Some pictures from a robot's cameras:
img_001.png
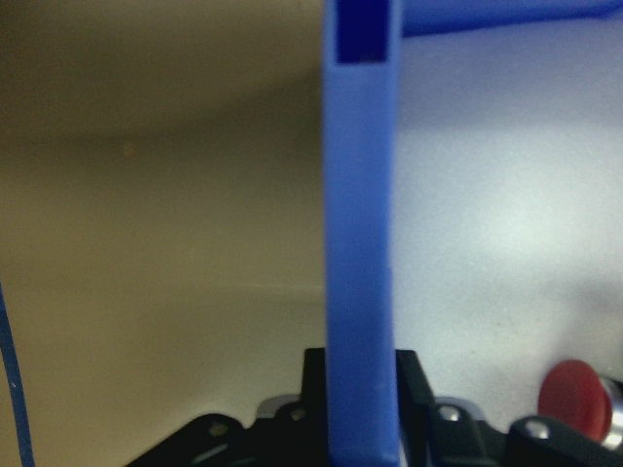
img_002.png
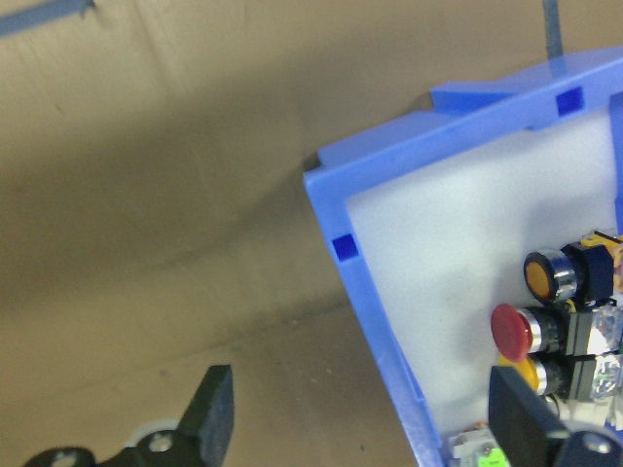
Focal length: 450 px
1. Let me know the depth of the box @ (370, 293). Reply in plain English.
Judging by eye, the box @ (370, 293) is 0.207 m from the camera.
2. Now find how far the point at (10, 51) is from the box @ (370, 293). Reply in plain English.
The vector from the box @ (370, 293) to the point at (10, 51) has a length of 0.253 m.
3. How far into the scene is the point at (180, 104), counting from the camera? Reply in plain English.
The camera sees the point at (180, 104) at a depth of 0.283 m.
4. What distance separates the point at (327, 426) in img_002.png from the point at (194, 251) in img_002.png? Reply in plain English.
Measured in 3D, the distance from the point at (327, 426) in img_002.png to the point at (194, 251) in img_002.png is 0.178 m.
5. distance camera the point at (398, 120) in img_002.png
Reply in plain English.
The point at (398, 120) in img_002.png is at a depth of 0.284 m.
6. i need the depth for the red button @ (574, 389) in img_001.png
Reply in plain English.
From the lens, the red button @ (574, 389) in img_001.png is about 0.192 m away.
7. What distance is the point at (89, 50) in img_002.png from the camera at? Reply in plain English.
Relative to the camera, the point at (89, 50) in img_002.png sits at a depth of 0.269 m.
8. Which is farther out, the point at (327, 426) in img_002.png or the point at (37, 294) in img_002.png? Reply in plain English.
As for the point at (327, 426) in img_002.png and the point at (37, 294) in img_002.png, the farther away is the point at (327, 426) in img_002.png.
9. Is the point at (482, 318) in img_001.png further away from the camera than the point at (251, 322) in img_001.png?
Nope.
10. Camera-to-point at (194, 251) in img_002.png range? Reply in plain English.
The point at (194, 251) in img_002.png appears at a camera distance of 0.313 m.
